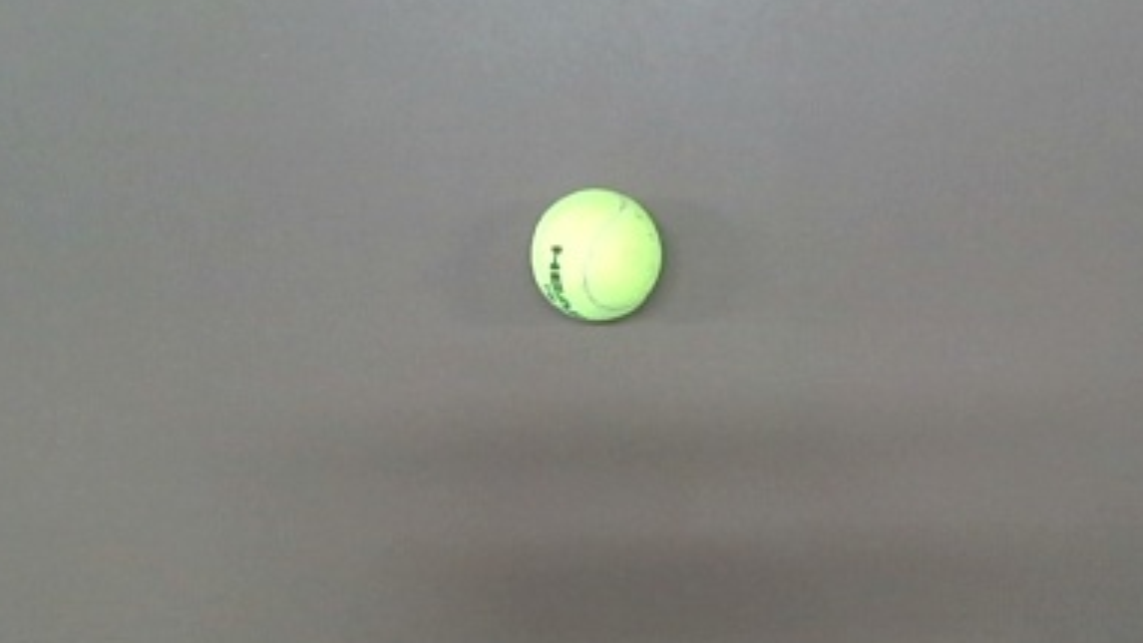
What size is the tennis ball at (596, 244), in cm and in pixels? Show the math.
Actual size ≈ 6.6 cm
Endpoints: (596, 189), (596, 321)
Size in pixels = 321 − 189 = 132 px
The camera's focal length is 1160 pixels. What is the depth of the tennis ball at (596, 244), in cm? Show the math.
Depth = focal length × actual size / size in pixels = 1160 × 6.6 / 132 = 58.0 cm
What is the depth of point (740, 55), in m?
0.605
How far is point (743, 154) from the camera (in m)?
0.613
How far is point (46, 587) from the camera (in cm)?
65.2
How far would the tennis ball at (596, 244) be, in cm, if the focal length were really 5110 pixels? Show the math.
Depth = focal length × actual size / size in pixels = 5110 × 6.6 / 132 = 255.5 cm
